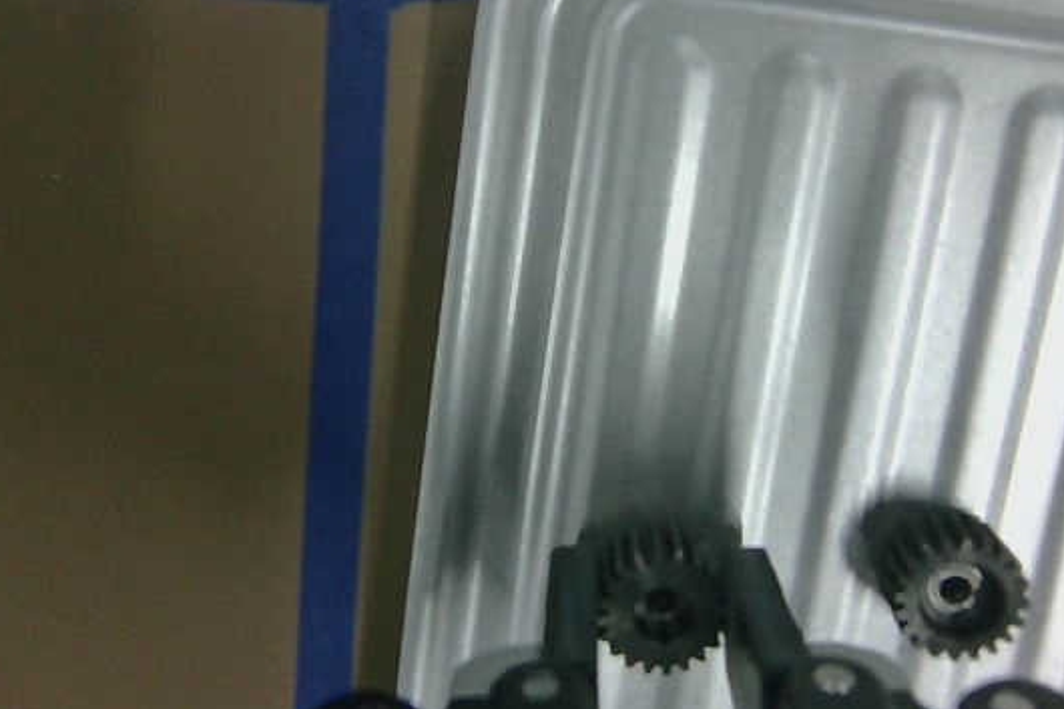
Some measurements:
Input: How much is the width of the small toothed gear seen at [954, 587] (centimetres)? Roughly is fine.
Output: Roughly 2 centimetres.
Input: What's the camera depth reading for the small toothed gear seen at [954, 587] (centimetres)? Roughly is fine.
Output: Roughly 15 centimetres.
